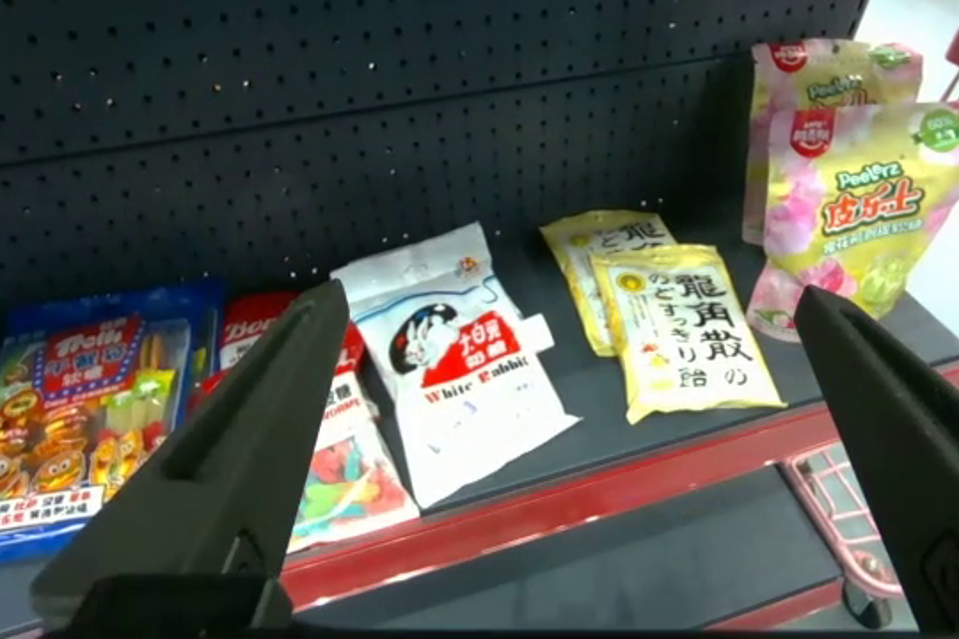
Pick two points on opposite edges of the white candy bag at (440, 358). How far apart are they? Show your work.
Real size ≈ 12.3 cm
Edges: (385, 386), (520, 319)
Apparent size = sqrt((520 - 385)^2 + (386 - 319)^2) = 151 px
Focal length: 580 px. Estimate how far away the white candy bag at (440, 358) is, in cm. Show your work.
Distance = focal length * real size / apparent size = 580 * 12.3 / 151 = 47.2 cm
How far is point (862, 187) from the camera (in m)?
0.45
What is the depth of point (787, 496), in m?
0.86
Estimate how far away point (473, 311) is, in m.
0.49
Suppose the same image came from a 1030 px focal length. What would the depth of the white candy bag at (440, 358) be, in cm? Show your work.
Distance = focal length * real size / apparent size = 1030 * 12.3 / 151 = 83.9 cm
